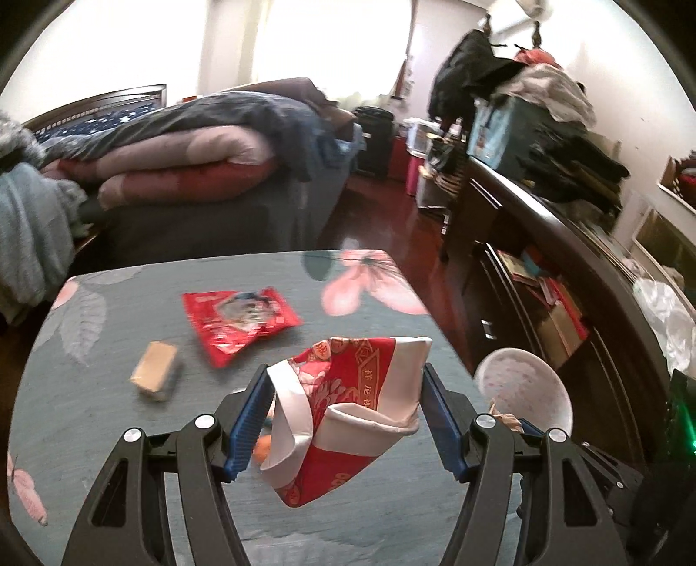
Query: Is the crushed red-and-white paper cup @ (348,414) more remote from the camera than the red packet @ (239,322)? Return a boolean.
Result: False
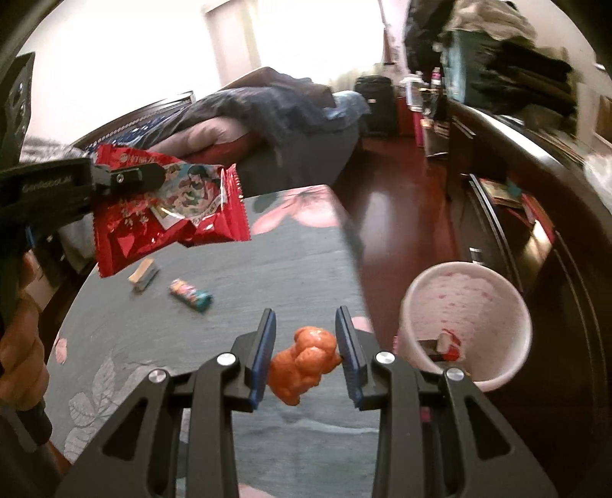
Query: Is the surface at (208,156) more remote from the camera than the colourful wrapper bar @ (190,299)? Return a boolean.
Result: True
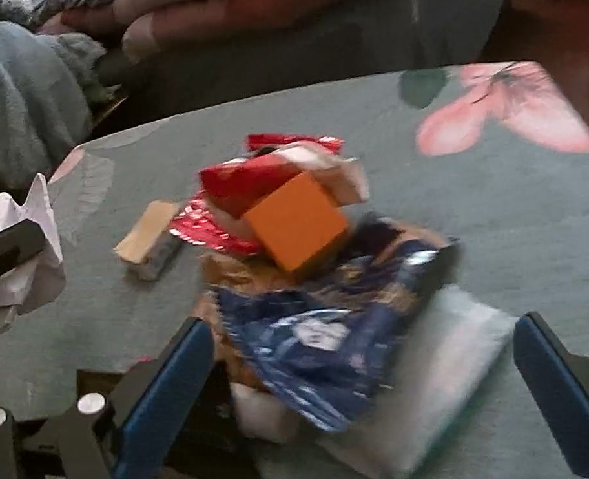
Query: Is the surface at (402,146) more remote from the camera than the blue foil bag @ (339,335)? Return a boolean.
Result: True
